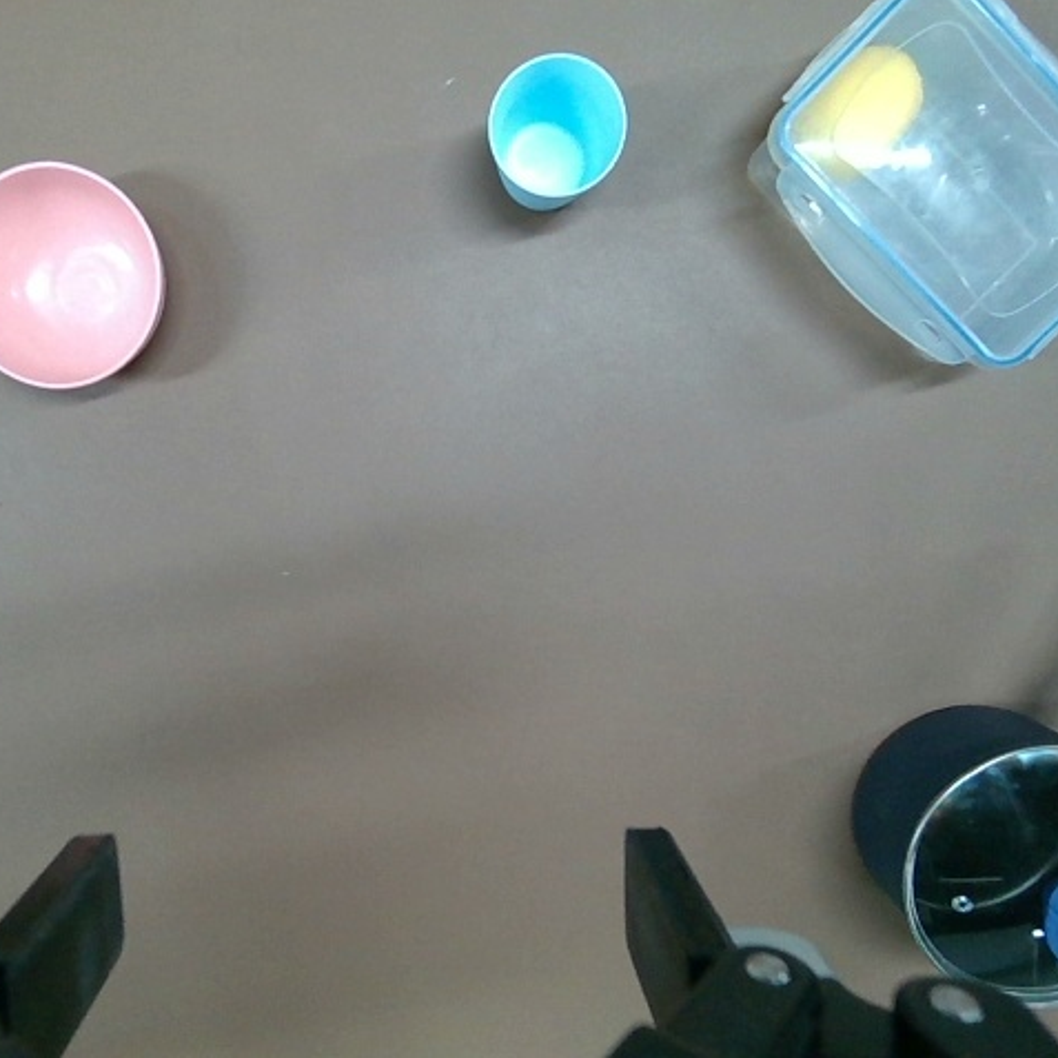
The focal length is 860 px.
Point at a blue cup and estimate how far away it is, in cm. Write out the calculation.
Position in the image: (557, 120)
Endpoints: (534, 60), (582, 194)
Span in pixels = √((582 − 534)² + (194 − 60)²) = 142 px
Actual span ≈ 8.4 cm
Depth = focal length × actual span / span in pixels = 860 × 8.4 / 142 = 50.9 cm
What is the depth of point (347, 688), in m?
0.609
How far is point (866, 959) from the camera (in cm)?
62.3
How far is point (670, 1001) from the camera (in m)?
0.118
